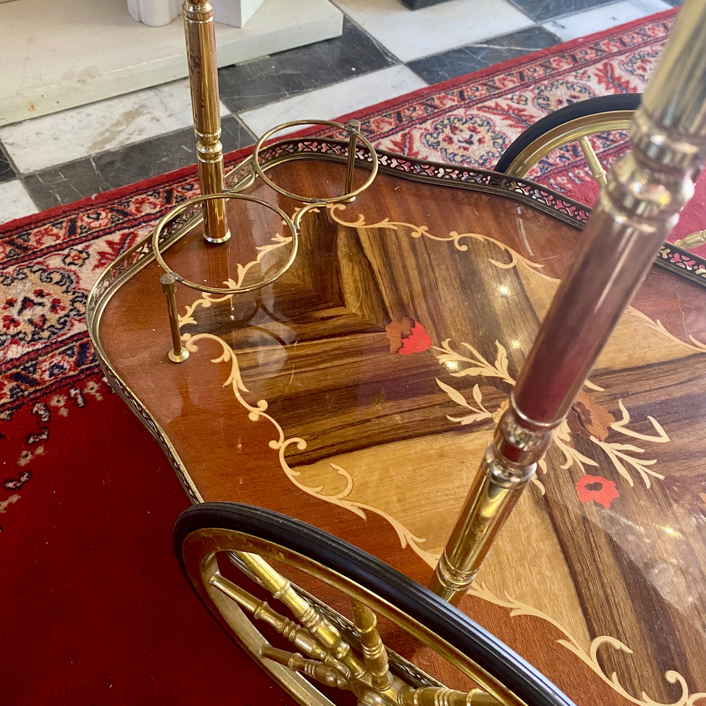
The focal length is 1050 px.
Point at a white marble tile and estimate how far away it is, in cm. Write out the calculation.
Pixel: (334, 99)
Endpoints: (245, 123), (418, 77)
Span in pixels = √((418 - 245)² + (123 - 77)²) = 179 px
True span ≈ 23.8 cm
Distance = focal length × true span / span in pixels = 1050 × 23.8 / 179 = 139.6 cm
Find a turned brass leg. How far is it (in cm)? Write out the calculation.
Pixel: (490, 501)
Endpoints: (442, 597), (532, 425)
Span in pixels = √((532 - 442)² + (597 - 425)²) = 194 px
True span ≈ 10.5 cm
Distance = focal length × true span / span in pixels = 1050 × 10.5 / 194 = 56.8 cm
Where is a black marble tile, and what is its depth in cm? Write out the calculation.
Pixel: (126, 166)
Endpoints: (29, 191), (245, 130)
Span in pixels = √((245 - 29)² + (191 - 130)²) = 224 px
True span ≈ 26.8 cm
Distance = focal length × true span / span in pixels = 1050 × 26.8 / 224 = 125.6 cm
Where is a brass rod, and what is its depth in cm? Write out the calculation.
Pixel: (174, 318)
Endpoints: (167, 272), (179, 362)
Span in pixels = √((179 - 167)² + (362 - 272)²) = 91 px
True span ≈ 6.7 cm
Distance = focal length × true span / span in pixels = 1050 × 6.7 / 91 = 77.3 cm
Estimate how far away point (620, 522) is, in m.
0.739
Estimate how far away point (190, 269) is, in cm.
86.0
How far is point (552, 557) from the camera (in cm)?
72.5
